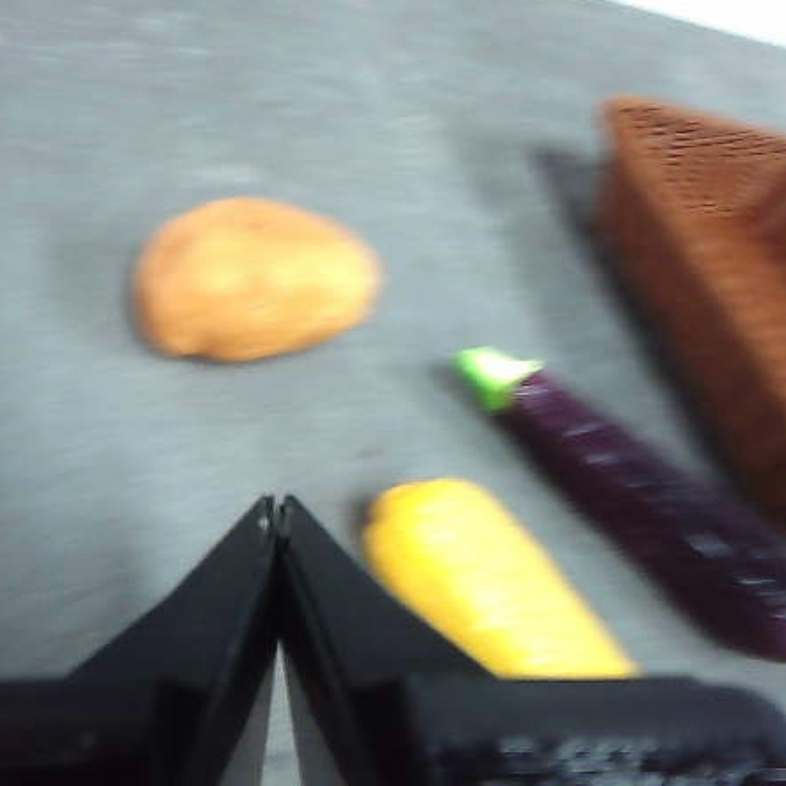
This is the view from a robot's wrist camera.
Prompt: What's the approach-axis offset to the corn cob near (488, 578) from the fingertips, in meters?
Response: 0.104 m

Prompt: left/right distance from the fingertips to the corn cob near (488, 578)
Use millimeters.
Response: 68 mm to the right

